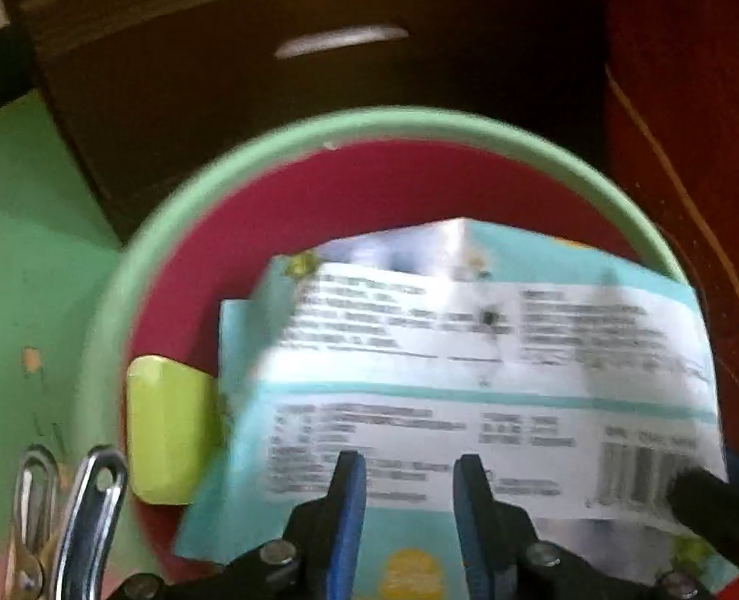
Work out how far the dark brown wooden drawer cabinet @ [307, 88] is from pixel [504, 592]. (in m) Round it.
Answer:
Best guess: 0.33 m.
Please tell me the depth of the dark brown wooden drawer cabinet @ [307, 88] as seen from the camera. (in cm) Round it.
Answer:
About 31 cm.
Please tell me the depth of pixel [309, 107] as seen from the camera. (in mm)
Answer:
331 mm.
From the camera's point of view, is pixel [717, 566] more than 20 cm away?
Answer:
no
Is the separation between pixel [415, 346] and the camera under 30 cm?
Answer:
yes
